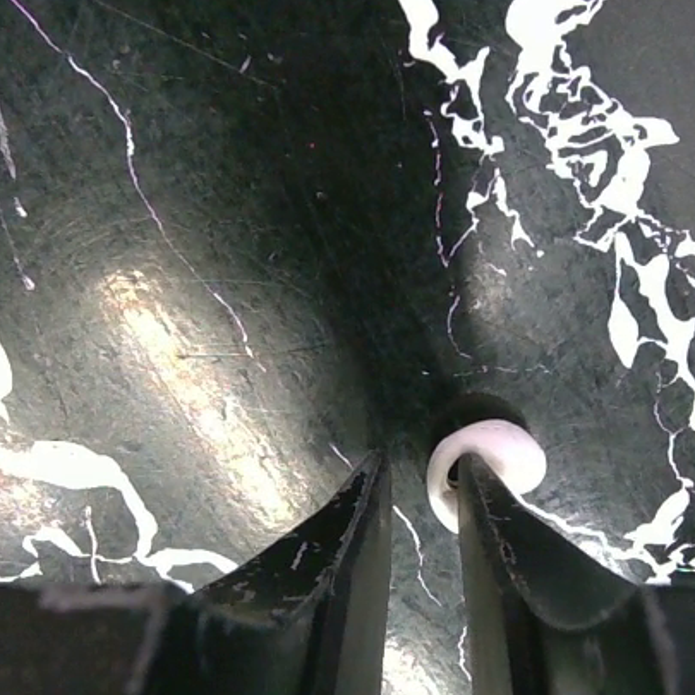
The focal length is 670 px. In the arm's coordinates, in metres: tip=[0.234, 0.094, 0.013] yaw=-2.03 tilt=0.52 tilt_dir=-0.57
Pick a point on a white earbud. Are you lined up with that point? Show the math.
White earbud: pixel (508, 448)
Spot straight below the gripper: (419, 454)
Offset right in the image ≈ 0.020 m
Offset up in the image ≈ 0.004 m
Image right, in the arm's axes = (cos(yaw), sin(yaw)) = (cos(-2.03), sin(-2.03)) = (-0.443, -0.896)
Image up, in the arm's axes = (-sin(yaw), cos(yaw)) = (0.896, -0.443)
Move = offset right * image right + offset up * image up = 0.020 * (-0.443, -0.896) + 0.004 * (0.896, -0.443) = (-0.005, -0.020) m
Goal = tip + move = (0.234, 0.094) + (-0.005, -0.020) = (0.229, 0.074) m
Distance to move = sqrt((-0.005)^2 + (-0.020)^2) = 0.021 m
Lined up (within 0.02 m)? 0.021 >= 0.02, so no
